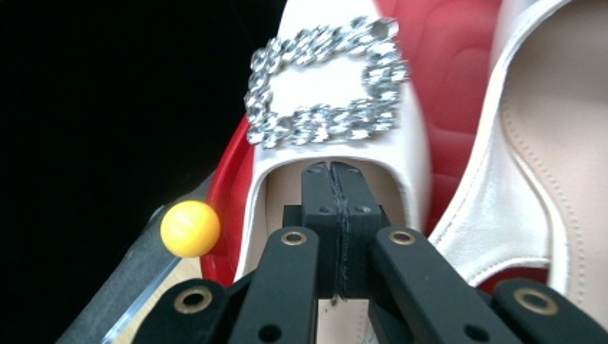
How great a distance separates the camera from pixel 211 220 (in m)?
0.174

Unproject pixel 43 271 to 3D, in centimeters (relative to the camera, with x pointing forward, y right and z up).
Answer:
(111.0, -93.1, -35.9)

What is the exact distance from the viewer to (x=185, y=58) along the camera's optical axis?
43.70 inches

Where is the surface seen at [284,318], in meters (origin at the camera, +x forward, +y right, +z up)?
(0.051, -0.003, -0.024)

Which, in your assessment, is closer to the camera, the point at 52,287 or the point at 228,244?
the point at 228,244

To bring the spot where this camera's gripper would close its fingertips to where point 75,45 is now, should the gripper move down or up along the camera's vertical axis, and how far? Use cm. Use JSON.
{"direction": "up", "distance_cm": 36.6}

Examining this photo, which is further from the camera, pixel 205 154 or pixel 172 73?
pixel 205 154

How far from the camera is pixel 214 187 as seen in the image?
19.2 centimetres

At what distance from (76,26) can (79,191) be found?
1.782ft

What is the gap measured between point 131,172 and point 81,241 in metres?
0.317

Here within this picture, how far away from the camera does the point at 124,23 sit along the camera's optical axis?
0.934 m

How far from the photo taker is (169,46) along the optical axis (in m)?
1.056

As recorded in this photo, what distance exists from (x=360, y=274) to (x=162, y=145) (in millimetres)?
1275

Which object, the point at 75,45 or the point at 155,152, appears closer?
the point at 75,45

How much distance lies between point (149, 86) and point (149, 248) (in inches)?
27.63

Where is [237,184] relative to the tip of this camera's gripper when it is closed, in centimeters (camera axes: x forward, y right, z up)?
(8.1, -5.0, -0.1)

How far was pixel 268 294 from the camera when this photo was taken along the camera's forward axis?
0.182ft

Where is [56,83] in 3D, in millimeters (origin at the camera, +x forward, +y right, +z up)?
(890, -710, 253)

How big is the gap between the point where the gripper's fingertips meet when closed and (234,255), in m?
0.107

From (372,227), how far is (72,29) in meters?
1.096

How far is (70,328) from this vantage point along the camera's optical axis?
4.173ft

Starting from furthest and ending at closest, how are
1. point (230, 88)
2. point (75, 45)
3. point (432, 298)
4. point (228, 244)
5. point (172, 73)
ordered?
1. point (230, 88)
2. point (172, 73)
3. point (75, 45)
4. point (228, 244)
5. point (432, 298)

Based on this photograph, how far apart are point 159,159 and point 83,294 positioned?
0.645m

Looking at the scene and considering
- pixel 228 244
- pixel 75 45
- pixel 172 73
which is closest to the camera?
pixel 228 244

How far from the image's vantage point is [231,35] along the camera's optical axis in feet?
3.894

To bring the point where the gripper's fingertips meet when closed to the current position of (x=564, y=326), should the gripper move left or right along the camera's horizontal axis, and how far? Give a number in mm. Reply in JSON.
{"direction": "right", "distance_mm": 33}

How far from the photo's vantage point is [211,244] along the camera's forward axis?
176 mm
